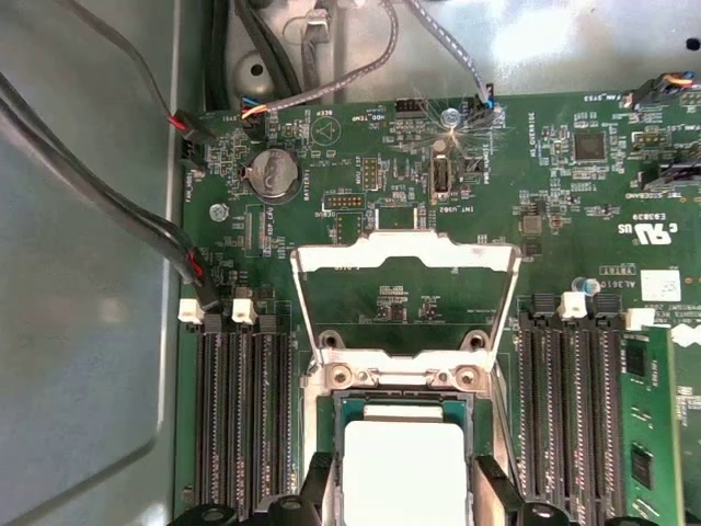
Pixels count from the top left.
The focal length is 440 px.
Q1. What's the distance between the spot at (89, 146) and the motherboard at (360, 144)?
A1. 9.5 centimetres.

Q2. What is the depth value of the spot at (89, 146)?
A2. 13.1 centimetres.

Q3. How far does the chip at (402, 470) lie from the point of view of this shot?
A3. 15.4 centimetres.

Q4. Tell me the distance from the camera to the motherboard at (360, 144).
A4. 17.5 centimetres.

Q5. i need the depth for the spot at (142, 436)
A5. 15.6 centimetres.

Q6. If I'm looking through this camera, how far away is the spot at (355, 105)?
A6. 17.7 centimetres.

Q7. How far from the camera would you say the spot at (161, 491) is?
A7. 16.5 centimetres.

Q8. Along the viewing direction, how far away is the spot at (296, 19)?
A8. 20.2 centimetres.

